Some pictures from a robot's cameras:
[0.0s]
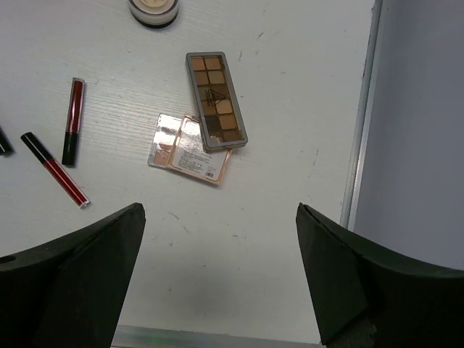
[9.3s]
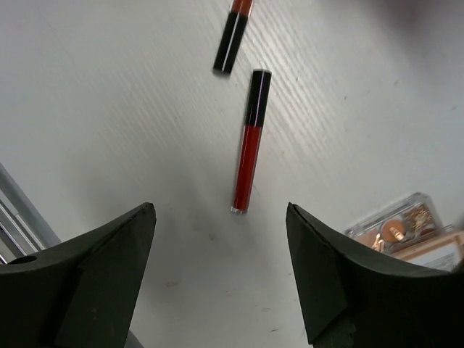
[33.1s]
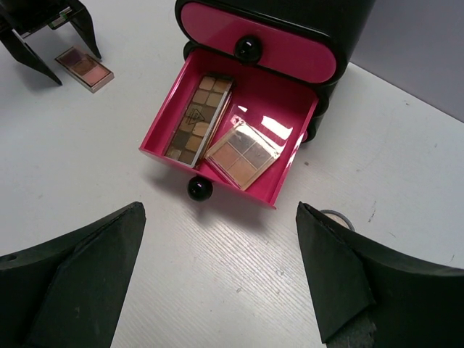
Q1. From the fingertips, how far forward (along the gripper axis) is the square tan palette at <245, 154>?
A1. approximately 0.159 metres

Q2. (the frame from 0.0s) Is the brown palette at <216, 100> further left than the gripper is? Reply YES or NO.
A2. YES

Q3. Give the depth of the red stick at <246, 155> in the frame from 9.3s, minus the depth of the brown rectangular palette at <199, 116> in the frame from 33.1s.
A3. -0.153 metres

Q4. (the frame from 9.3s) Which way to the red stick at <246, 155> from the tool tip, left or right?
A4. right

